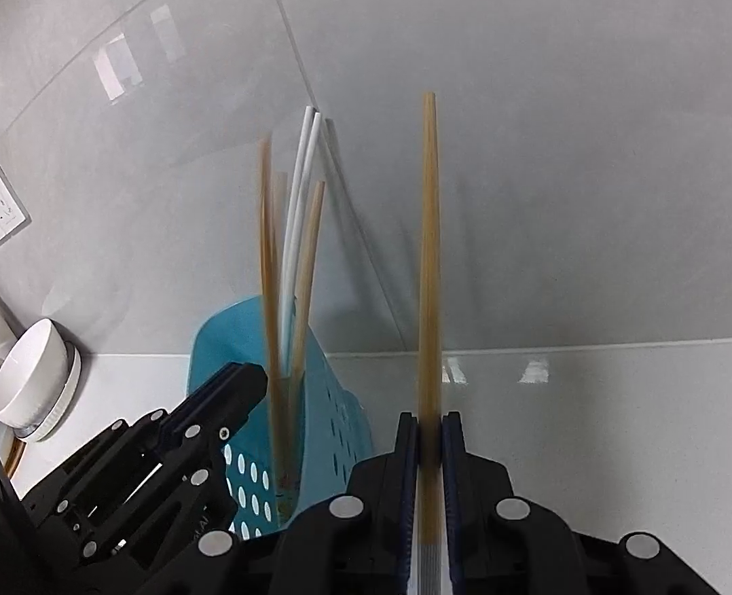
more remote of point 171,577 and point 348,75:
Point 348,75
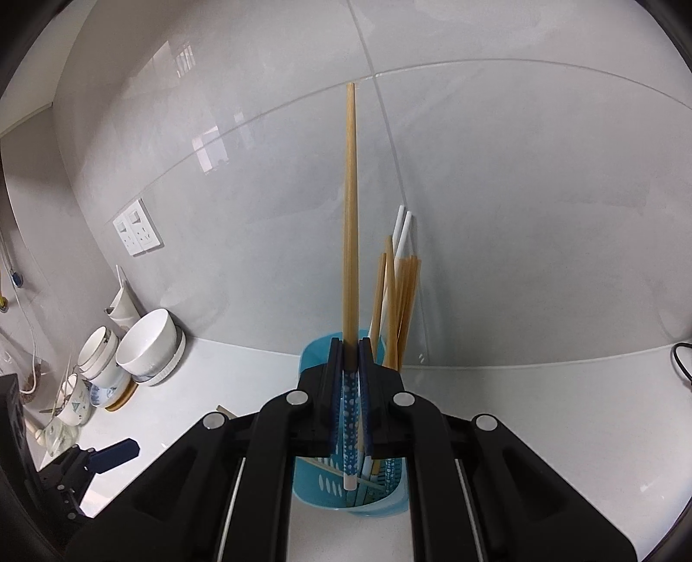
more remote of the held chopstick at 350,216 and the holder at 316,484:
The holder
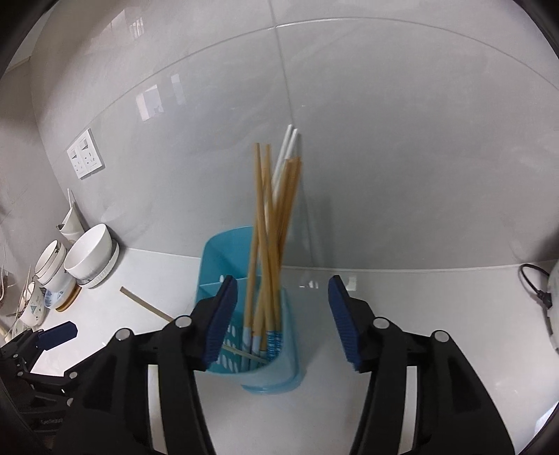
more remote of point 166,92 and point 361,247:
Point 361,247
